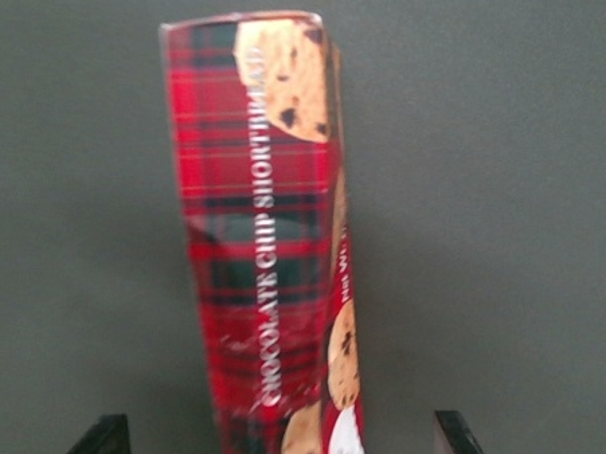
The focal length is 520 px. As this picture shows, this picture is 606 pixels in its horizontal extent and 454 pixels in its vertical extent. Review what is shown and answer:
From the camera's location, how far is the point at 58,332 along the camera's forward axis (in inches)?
9.47

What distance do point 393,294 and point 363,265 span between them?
19mm

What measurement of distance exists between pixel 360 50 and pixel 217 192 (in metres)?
0.11

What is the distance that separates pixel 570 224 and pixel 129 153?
0.632ft

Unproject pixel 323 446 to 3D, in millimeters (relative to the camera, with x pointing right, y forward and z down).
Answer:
(6, 160, 69)

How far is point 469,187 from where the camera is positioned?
222 mm

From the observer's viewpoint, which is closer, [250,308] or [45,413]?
[250,308]

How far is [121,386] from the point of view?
0.800 feet

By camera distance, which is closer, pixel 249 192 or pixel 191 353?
pixel 249 192

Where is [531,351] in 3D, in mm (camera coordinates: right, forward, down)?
(105, 233, 57)

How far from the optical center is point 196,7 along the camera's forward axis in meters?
0.21

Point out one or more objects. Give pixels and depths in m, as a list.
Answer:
- box [265, 269]: 0.140 m

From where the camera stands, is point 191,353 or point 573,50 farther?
point 191,353

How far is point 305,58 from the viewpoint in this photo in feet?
0.44

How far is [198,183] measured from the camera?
139mm

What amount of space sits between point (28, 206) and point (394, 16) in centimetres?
17.5

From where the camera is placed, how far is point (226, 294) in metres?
0.14

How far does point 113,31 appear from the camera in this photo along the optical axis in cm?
21.7
